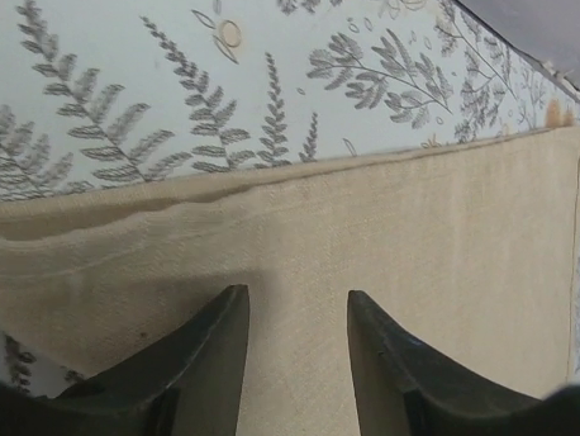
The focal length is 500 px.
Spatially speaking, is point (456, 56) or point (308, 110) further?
point (456, 56)

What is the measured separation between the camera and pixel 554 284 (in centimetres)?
41.1

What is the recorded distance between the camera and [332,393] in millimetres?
196

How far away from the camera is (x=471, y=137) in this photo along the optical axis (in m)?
0.273

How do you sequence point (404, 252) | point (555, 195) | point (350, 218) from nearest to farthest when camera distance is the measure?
point (350, 218) → point (404, 252) → point (555, 195)

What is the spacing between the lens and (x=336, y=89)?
185mm

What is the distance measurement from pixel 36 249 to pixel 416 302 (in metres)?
0.178

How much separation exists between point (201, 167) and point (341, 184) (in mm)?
65

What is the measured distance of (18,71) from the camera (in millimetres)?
108

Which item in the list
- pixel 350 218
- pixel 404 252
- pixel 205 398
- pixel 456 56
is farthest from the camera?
pixel 456 56

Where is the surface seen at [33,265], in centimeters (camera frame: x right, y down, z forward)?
(-5.7, 1.1, 11.0)

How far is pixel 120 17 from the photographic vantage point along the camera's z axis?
0.123 meters

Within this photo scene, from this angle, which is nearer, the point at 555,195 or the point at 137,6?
the point at 137,6

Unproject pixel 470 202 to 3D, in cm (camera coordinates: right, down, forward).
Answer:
(10.1, -0.9, 27.6)

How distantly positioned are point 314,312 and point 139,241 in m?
0.078

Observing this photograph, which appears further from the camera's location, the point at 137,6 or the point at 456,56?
the point at 456,56

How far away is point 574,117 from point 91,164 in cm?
42.1

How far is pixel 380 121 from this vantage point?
0.208 metres

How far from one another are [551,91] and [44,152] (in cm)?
36.3

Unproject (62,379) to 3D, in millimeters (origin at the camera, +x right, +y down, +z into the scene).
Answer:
(-55, 39, 119)

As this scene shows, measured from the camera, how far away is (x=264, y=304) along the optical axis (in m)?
0.164

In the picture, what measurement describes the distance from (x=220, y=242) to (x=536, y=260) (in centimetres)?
30.3

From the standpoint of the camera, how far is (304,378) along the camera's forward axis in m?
0.182
